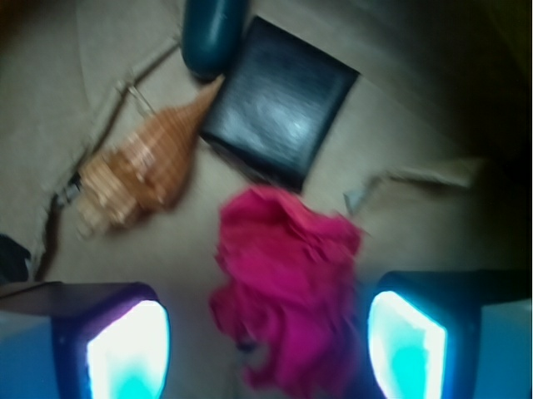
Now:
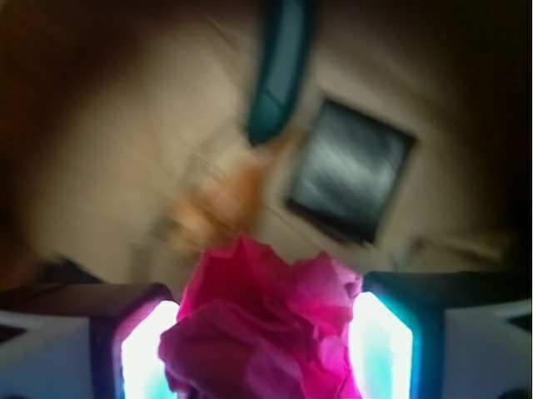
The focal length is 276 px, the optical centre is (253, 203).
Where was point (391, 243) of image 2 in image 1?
[345, 181]
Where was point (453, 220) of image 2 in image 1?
[411, 152]
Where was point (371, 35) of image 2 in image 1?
out of view
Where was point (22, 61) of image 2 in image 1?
out of view
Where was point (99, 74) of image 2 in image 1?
[21, 11]
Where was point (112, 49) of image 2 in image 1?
out of view
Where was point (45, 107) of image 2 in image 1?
out of view
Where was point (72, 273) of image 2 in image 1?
out of view
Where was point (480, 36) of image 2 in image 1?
out of view
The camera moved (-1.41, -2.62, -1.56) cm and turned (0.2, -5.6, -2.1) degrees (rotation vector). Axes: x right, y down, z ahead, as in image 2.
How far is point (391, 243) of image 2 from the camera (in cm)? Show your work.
Match in image 1: (345, 181)
Lens distortion: small
With the camera's turn undone = (345, 181) rotated by (-0.2, 5.6, 2.1) degrees = (377, 185)
Disparity in y = 185 - 243 = -58 px
Pixels from centre = 185 - 203 = -18 px
Depth = (focal length · move down - pixels from centre · move ahead) / disparity = (276 · (-2.62) - (-18) · (-1.56)) / (-58) = (-723.12 - 28.08) / (-58) = -751.2 / (-58) = 13.0 cm
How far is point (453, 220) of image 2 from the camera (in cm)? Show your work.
Match in image 1: (411, 152)
Lens distortion: too large to triangulate
Depth by eye ≈ 12.1 cm
